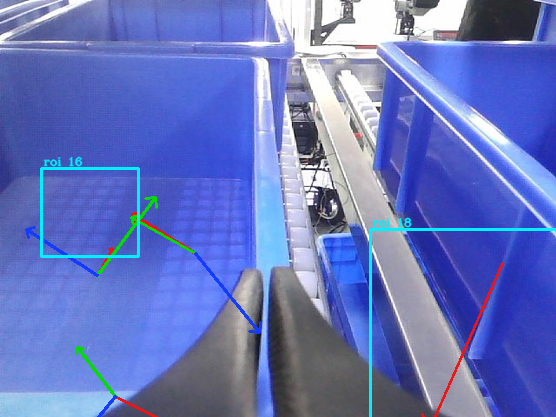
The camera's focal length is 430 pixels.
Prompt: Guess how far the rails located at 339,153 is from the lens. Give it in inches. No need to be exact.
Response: 23

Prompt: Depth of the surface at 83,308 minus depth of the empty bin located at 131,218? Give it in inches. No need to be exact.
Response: -4

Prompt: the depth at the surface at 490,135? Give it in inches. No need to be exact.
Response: 11

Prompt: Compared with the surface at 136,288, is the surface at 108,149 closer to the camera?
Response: Nope

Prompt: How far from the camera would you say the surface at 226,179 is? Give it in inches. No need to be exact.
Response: 22

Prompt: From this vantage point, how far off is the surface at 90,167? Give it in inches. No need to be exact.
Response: 21

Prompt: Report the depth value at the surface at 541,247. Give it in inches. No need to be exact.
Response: 10

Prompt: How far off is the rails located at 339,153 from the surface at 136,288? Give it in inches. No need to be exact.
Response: 13

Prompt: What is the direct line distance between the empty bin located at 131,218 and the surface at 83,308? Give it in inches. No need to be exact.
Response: 5

